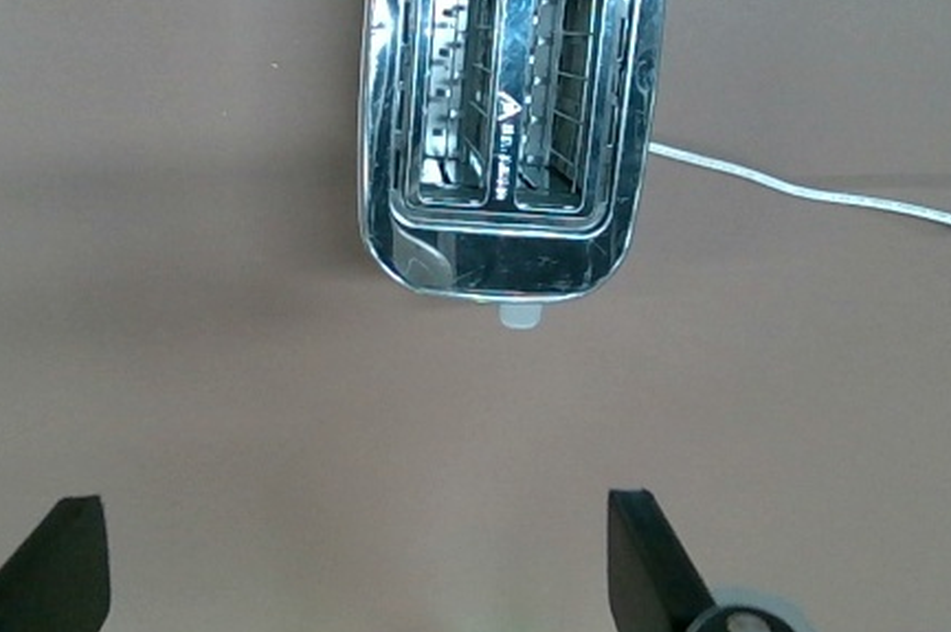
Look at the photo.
Prompt: Could you tell me how far to the left or right the toaster at pixel (515, 95) is from the fingers (millimeters)?
Response: right by 66 mm

Prompt: How much farther forward along the gripper's pointing direction is the toaster at pixel (515, 95) than the fingertips (millimeters)?
Response: about 290 mm

Prompt: Operator here: in the gripper camera, should I jog up or down to aim at the toaster at pixel (515, 95)?
Response: up

